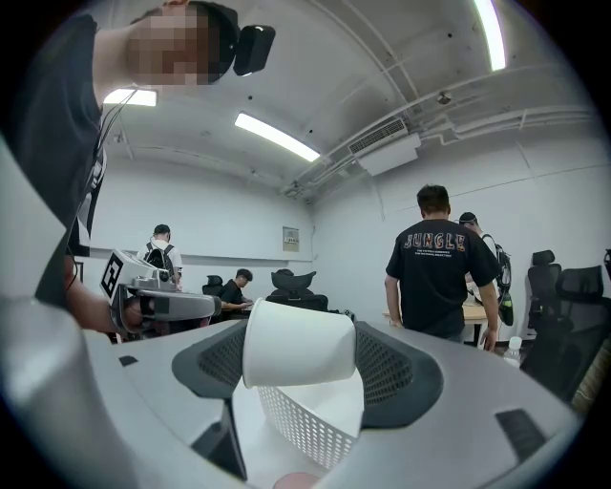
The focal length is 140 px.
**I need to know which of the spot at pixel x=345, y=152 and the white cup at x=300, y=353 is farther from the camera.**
The spot at pixel x=345, y=152.

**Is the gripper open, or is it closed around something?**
Closed around a cup

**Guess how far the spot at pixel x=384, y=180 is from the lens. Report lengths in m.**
2.36 metres.

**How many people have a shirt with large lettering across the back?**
Just one

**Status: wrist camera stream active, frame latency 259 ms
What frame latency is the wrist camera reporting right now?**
The wrist camera is reporting a frame latency of 259 ms.

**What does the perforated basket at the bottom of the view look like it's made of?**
It seems to be made of white plastic.

